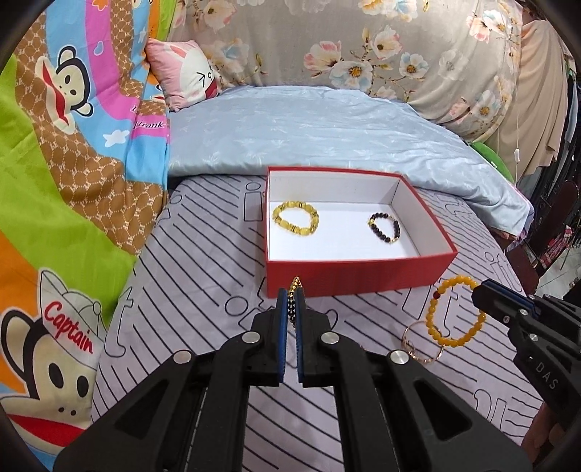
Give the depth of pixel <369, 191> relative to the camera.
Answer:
14.3 inches
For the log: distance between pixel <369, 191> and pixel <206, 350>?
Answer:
13.3 inches
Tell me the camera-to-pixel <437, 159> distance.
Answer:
20.4 inches
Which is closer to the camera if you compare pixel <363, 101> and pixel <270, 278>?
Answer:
pixel <270, 278>
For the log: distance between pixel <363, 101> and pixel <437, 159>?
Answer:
22.4 inches
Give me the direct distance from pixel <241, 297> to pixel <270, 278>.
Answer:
2.1 inches
